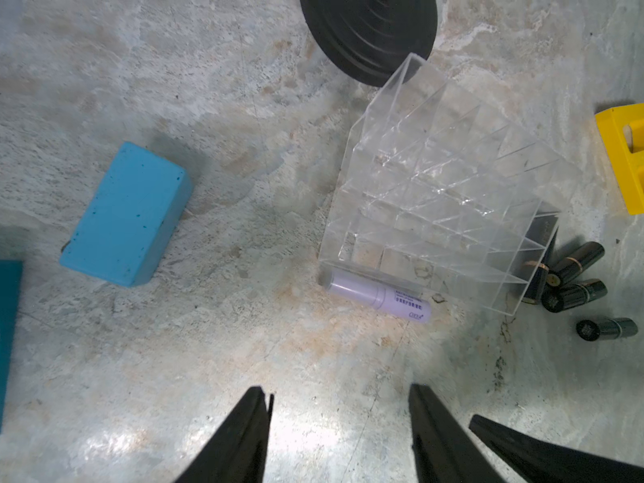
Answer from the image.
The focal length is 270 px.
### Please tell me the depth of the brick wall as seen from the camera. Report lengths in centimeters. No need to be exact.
not found

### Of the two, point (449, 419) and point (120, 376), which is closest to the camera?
point (449, 419)

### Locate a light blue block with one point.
(124, 217)

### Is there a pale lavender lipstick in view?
yes

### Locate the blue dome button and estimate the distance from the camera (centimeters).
blue dome button not visible

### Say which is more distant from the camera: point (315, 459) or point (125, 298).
point (315, 459)

